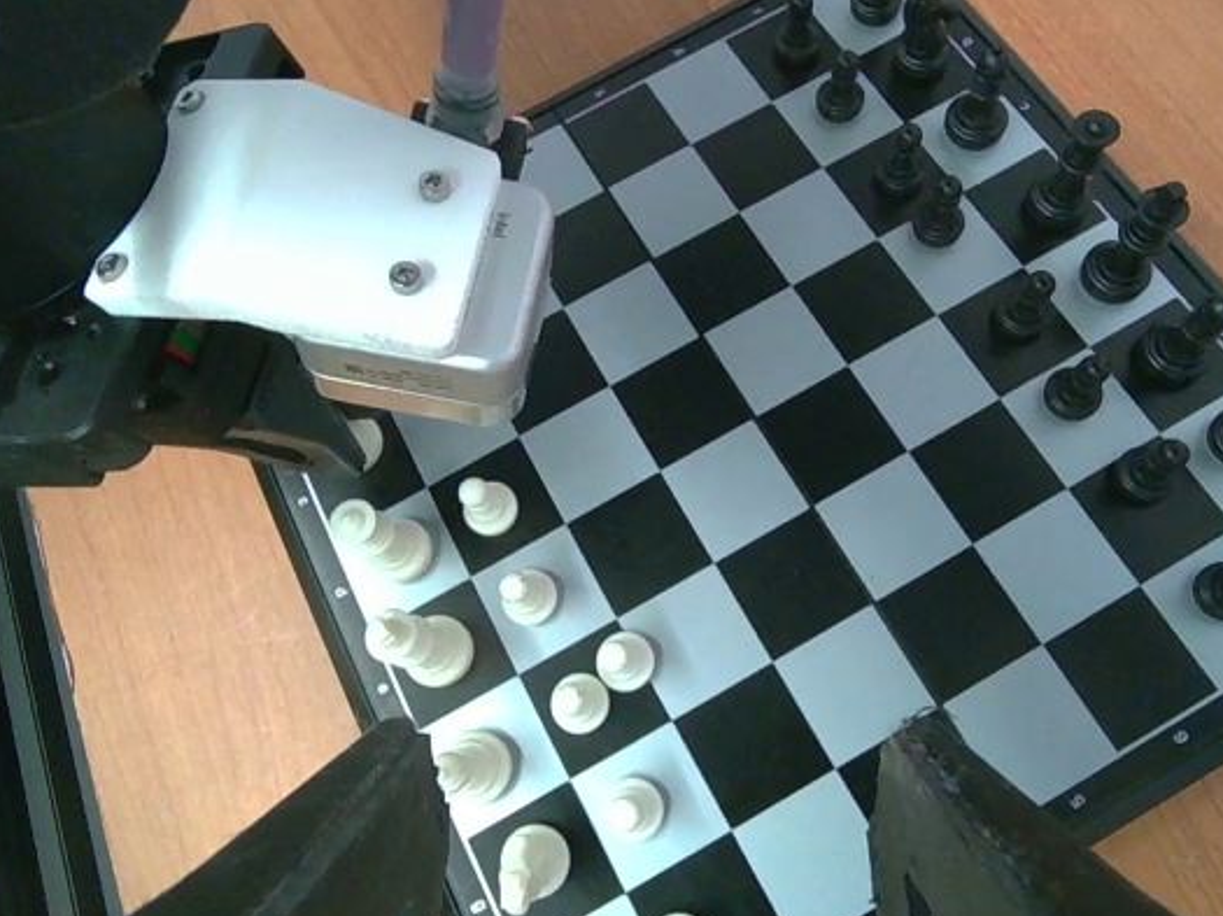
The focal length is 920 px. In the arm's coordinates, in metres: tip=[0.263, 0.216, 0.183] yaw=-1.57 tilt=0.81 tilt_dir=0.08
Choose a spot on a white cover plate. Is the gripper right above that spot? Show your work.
White cover plate: pixel (294, 213)
Where the gripper would land: (707, 777)
Error right in the picture ≈ -0.064 m
Error up in the picture ≈ 0.089 m
Picture right, in the arm's axes = (cos(yaw), sin(yaw)) = (cos(-1.57), sin(-1.57)) = (0.001, -1.000)
Picture up, in the arm's axes = (-sin(yaw), cos(yaw)) = (1.000, 0.001)
Move = error right × picture right + error up × picture up = -0.064 × (0.001, -1.000) + 0.089 × (1.000, 0.001) = (0.089, 0.064) m
Goal = tip + move = (0.263, 0.216) + (0.089, 0.064) = (0.352, 0.280) m
Distance to move = √(0.089² + 0.064²) = 0.110 m
Lined up (within 0.02 m)? 0.110 ≥ 0.02, so no
